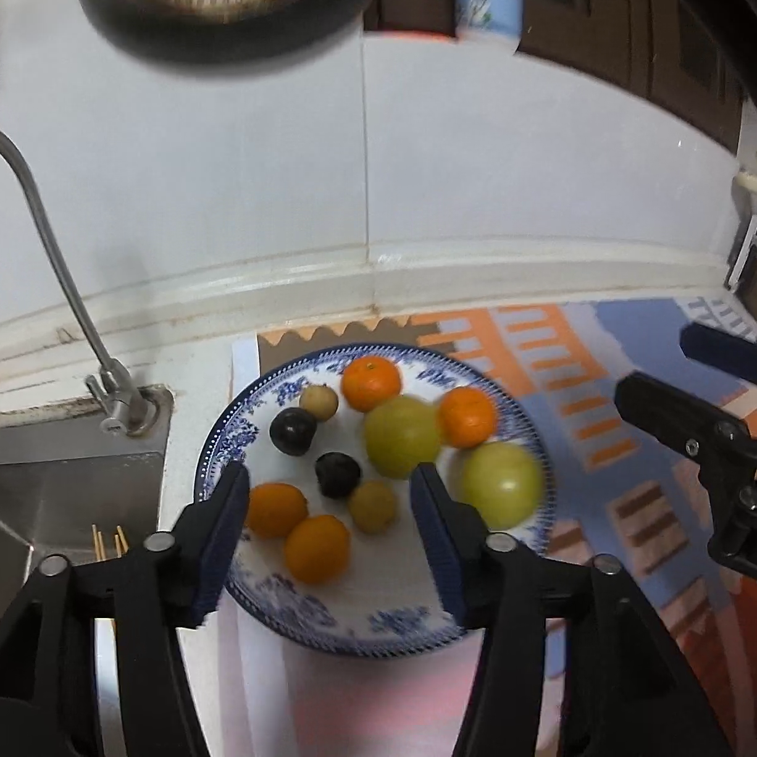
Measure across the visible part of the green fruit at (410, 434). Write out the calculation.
True size ≈ 4.1 cm
Edges: (365, 445), (438, 429)
Apparent size = sqrt((438 - 365)^2 + (445 - 429)^2) = 75 px
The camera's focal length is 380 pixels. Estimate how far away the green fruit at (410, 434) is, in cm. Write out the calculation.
Distance = focal length * true size / apparent size = 380 * 4.1 / 75 = 20.8 cm
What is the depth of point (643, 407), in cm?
8.9
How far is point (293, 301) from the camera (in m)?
0.329
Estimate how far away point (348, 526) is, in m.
0.199
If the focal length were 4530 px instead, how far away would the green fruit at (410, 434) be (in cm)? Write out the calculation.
Distance = focal length * true size / apparent size = 4530 * 4.1 / 75 = 247.6 cm
